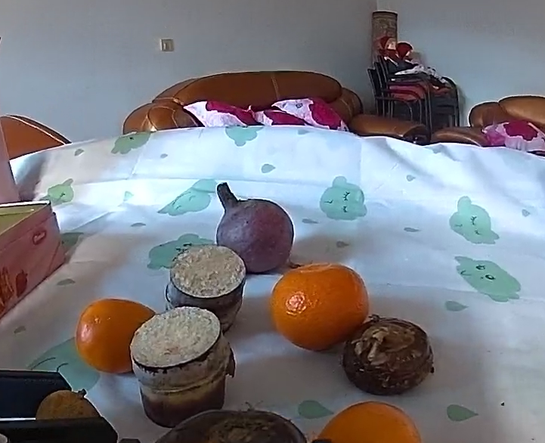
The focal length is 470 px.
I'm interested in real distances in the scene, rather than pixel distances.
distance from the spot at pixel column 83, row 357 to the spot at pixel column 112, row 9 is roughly 2.97m
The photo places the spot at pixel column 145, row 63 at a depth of 2.88m.
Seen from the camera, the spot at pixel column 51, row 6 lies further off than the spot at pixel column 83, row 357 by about 2.15m.
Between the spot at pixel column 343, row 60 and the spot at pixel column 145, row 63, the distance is 2.06m.
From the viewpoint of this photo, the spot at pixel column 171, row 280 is 0.22m away.
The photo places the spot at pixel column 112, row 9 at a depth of 2.63m.
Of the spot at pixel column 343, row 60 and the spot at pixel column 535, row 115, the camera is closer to the spot at pixel column 535, row 115.
